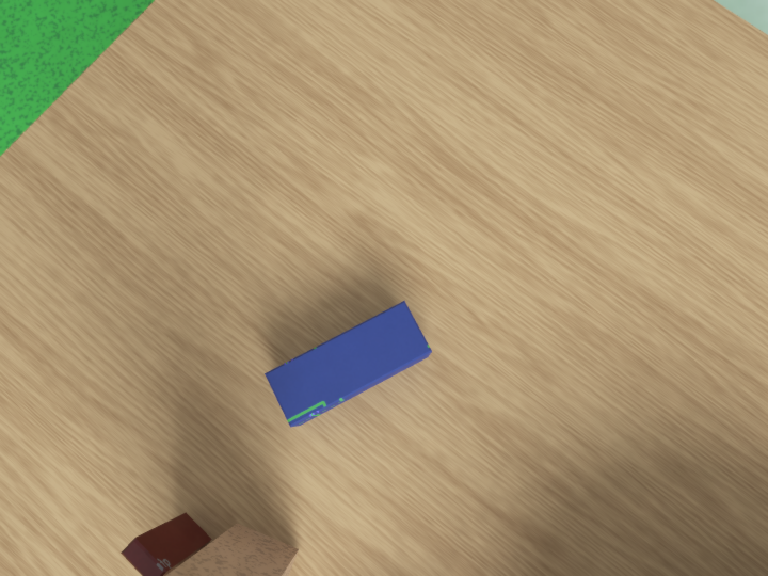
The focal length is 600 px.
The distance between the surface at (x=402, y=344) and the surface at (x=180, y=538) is 12.0 cm.
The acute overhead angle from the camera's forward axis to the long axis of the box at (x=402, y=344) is 64 deg.
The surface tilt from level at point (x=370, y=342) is 0 deg.
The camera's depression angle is 78 deg.
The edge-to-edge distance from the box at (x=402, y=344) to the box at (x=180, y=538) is 6.2 cm.
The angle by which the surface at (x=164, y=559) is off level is 90 deg.
